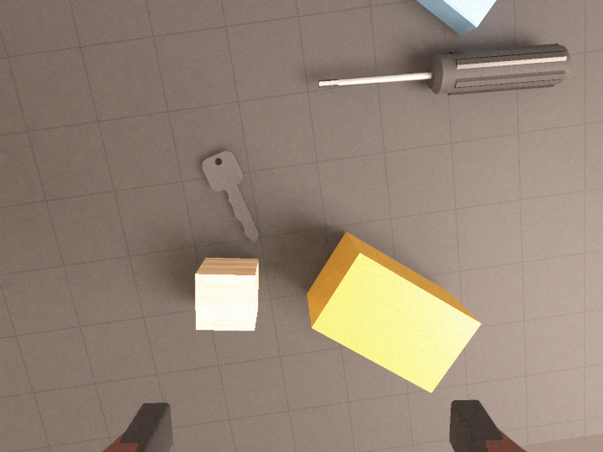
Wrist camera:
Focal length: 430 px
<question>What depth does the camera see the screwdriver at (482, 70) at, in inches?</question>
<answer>8.4 inches.</answer>
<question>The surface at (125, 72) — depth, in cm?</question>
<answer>22.6 centimetres.</answer>
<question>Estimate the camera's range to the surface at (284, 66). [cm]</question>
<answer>22.8 centimetres.</answer>
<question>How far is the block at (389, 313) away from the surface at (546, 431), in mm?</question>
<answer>165 millimetres.</answer>
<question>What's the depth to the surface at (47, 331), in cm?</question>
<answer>25.4 centimetres.</answer>
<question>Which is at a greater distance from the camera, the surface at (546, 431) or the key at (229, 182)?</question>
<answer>The surface at (546, 431).</answer>
